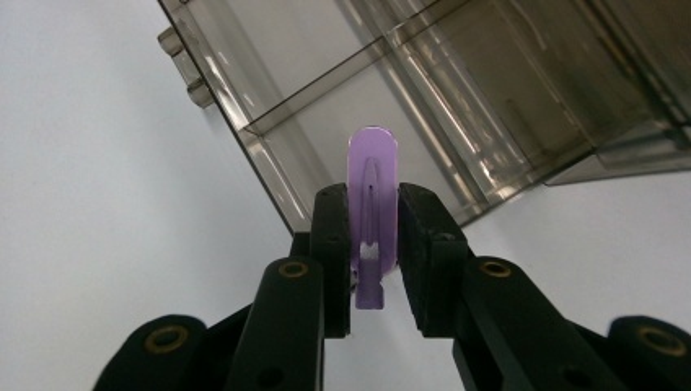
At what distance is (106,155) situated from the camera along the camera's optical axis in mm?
163

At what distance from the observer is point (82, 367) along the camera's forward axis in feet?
0.536

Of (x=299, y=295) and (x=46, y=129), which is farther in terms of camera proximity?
(x=46, y=129)

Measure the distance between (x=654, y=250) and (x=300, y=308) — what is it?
15.0 centimetres

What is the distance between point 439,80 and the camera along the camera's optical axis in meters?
0.145

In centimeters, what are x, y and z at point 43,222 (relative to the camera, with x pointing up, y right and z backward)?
(-1.3, -14.3, -16.6)

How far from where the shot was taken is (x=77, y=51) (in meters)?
0.165

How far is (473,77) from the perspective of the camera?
0.472 ft

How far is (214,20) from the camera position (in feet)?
0.517

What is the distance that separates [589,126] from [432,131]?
0.200ft

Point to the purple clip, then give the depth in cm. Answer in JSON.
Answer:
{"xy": [374, 175], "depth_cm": 8.6}

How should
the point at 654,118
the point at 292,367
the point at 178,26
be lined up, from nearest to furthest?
the point at 292,367 < the point at 654,118 < the point at 178,26

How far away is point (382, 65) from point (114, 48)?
124 mm

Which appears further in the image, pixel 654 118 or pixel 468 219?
pixel 468 219

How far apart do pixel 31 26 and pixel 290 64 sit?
5.05 inches

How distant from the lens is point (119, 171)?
0.533 feet

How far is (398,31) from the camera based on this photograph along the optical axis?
0.147 m

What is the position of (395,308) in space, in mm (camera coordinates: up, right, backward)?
(-48, 21, -148)
